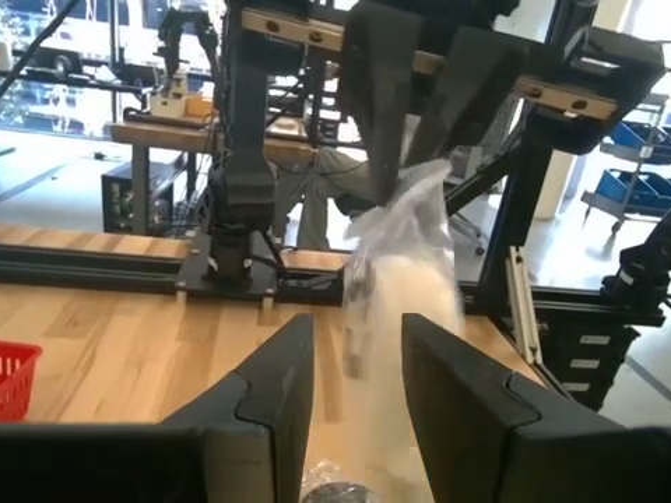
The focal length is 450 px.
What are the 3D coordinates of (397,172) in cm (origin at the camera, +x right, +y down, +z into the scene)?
(2.3, -3.0, 17.2)

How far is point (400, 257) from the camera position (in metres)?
0.160

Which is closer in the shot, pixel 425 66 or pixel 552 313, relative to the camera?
pixel 425 66

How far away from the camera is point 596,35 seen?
7.27 inches

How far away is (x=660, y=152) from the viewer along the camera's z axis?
3722 millimetres

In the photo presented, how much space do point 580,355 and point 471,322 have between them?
0.193 meters

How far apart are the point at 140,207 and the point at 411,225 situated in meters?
1.850

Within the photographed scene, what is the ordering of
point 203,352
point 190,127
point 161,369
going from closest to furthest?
point 161,369
point 203,352
point 190,127

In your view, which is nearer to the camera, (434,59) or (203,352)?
(434,59)

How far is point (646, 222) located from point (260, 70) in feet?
14.588

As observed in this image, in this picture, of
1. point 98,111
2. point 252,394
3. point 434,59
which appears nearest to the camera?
point 252,394

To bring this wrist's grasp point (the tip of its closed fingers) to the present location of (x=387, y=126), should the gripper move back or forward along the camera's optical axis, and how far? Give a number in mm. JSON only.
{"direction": "forward", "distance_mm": 66}

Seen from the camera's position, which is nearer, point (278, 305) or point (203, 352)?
point (203, 352)

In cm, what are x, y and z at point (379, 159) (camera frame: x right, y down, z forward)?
(1.7, -3.5, 17.3)

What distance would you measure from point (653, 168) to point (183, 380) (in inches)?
174.54

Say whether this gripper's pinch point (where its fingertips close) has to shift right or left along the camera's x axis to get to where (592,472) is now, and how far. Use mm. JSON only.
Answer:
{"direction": "right", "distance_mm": 18}

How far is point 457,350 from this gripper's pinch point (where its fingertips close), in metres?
0.030

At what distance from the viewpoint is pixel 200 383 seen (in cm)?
42.3

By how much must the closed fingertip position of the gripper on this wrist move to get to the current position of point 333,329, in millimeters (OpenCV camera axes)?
(-10, 74, 439)

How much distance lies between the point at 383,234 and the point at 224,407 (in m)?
0.112

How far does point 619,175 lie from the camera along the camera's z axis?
3908 millimetres

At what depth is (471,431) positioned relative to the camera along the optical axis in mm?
69

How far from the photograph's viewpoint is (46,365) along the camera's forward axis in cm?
41.3

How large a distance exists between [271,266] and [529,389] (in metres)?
0.551

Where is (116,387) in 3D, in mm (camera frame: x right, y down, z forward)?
(-198, 123, 400)

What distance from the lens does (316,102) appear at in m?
2.140

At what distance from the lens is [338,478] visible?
1.129ft
